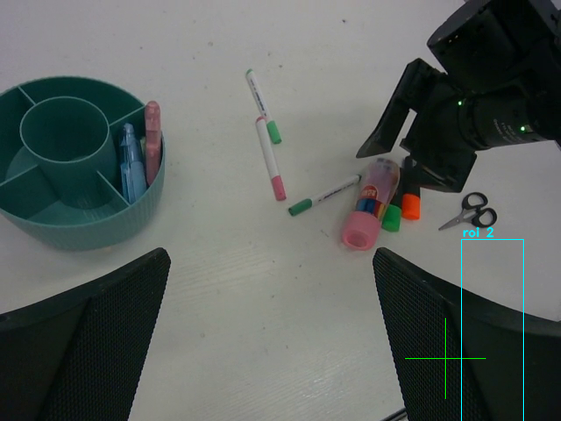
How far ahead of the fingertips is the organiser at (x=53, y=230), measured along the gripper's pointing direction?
Roughly 8.9 centimeters
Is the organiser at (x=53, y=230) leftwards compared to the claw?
Yes
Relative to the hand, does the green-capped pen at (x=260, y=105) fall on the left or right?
Left
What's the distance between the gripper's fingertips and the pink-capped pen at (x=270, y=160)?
Roughly 31.5 centimeters
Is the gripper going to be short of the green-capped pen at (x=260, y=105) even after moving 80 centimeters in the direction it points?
No
